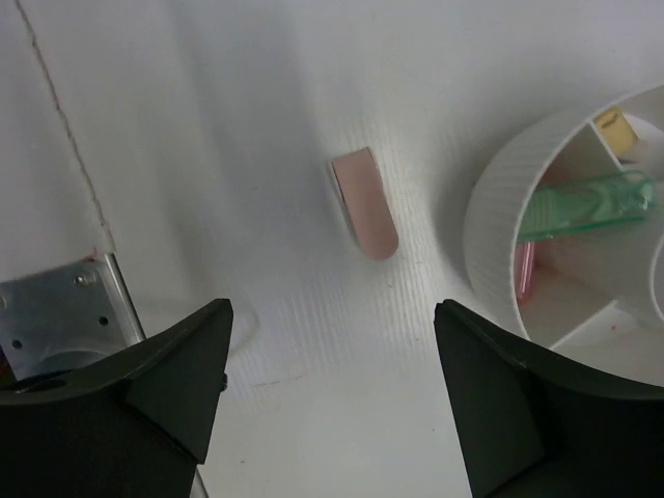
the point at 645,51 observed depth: 25 centimeters
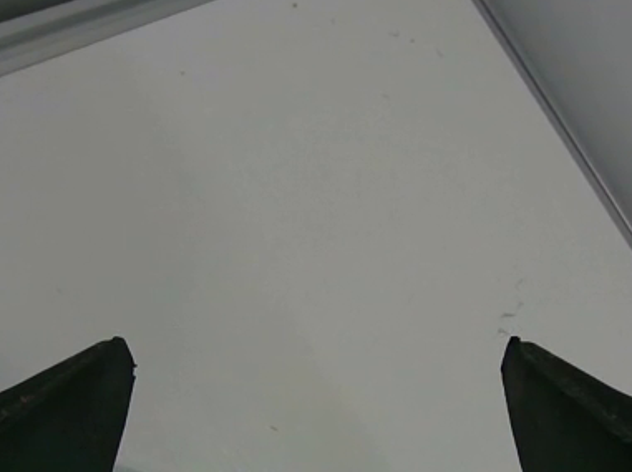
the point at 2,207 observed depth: 39 centimeters
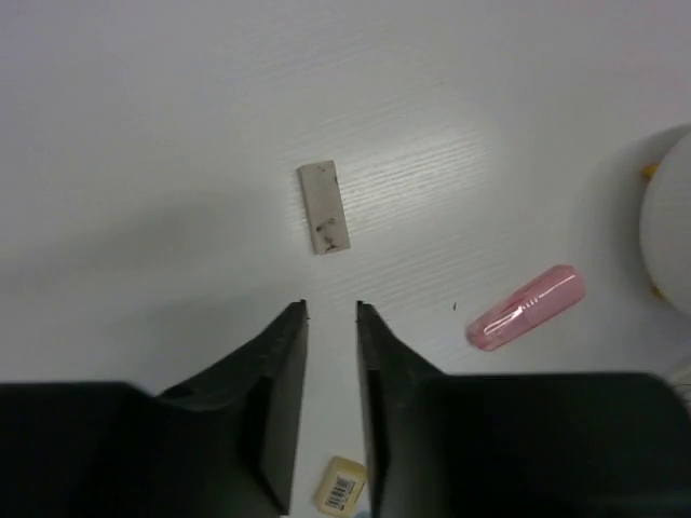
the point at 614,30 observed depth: 29 centimeters
